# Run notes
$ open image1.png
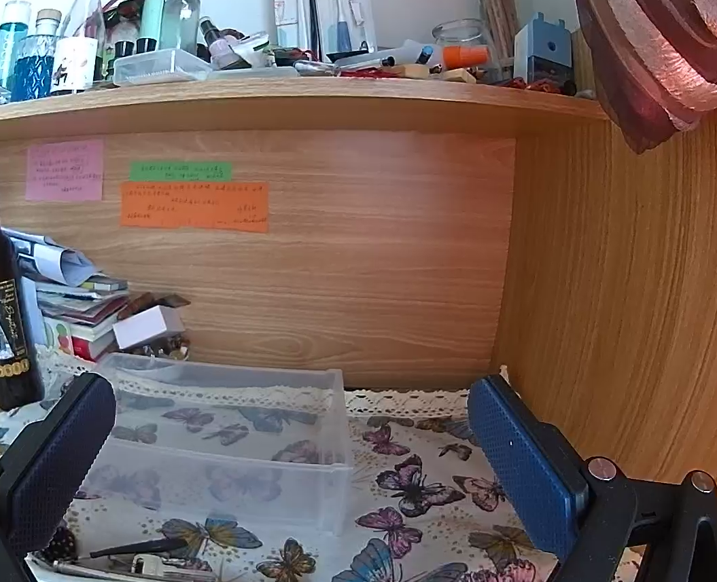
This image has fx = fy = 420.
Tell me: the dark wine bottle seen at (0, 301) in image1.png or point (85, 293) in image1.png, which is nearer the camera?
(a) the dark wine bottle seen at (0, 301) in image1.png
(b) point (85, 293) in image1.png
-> a
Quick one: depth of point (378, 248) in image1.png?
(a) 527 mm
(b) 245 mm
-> a
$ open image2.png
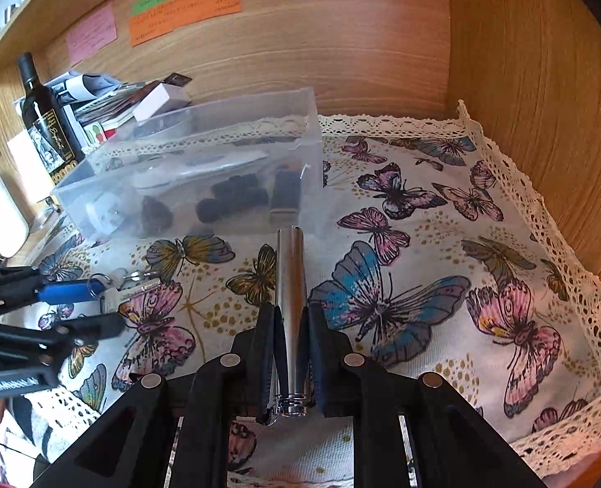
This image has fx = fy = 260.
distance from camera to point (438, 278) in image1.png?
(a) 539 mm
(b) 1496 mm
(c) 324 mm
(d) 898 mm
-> a
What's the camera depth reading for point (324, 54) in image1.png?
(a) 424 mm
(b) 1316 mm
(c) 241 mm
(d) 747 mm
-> a
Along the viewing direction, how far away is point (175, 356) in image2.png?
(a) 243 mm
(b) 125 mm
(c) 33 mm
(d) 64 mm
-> b
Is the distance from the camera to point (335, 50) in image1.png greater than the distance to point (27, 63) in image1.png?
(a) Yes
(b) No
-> a
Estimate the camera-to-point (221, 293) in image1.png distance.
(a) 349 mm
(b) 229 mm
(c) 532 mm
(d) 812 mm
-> c
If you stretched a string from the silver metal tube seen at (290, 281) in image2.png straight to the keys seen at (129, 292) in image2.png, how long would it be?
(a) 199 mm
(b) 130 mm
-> b
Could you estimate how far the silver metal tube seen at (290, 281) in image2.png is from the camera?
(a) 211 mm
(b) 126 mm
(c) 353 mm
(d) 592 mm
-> b
